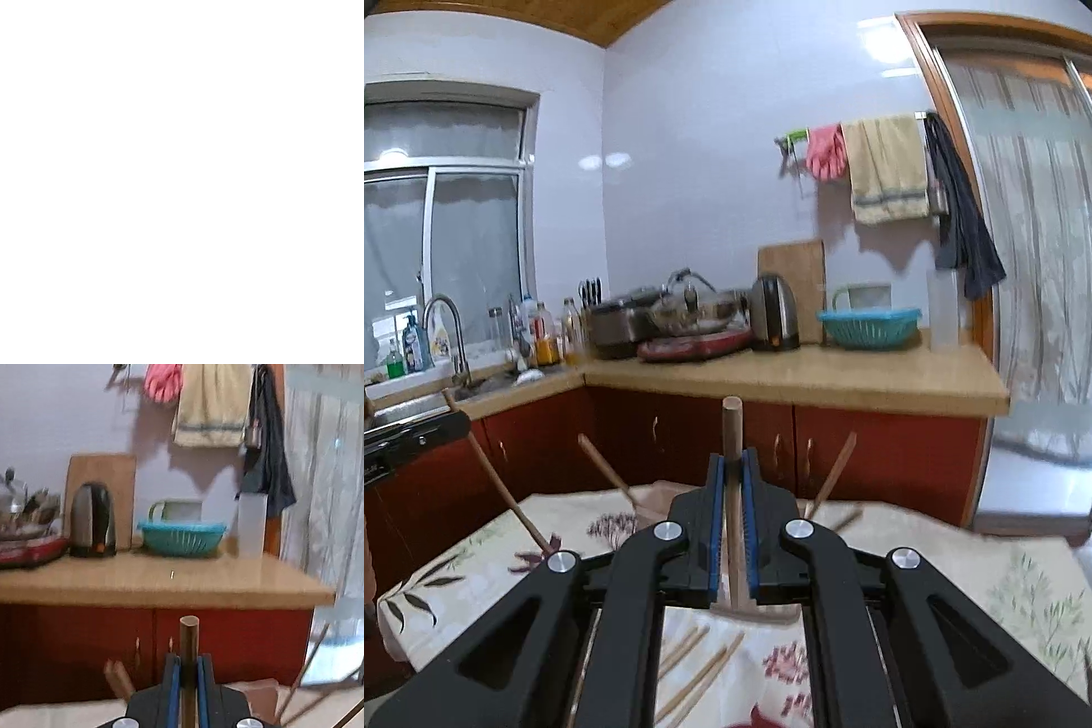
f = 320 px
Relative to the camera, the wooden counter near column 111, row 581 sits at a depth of 0.701 meters.
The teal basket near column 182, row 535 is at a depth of 0.963 meters.
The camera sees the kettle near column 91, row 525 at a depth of 0.930 meters.
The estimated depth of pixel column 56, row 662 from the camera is 0.686 meters.
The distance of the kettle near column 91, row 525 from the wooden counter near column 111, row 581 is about 0.290 meters.
